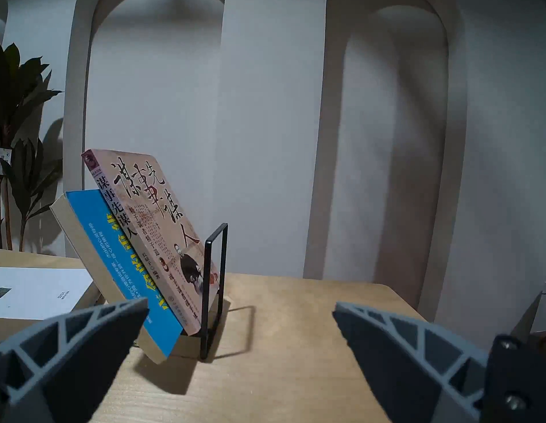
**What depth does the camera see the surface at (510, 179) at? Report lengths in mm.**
1461 millimetres

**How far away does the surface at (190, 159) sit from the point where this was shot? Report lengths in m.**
1.511 metres

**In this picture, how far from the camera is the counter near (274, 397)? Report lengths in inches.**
10.0 inches

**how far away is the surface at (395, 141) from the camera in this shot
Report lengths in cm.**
159.4 centimetres

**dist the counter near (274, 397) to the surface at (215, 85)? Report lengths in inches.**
59.9 inches

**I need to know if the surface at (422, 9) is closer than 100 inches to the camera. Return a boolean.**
true

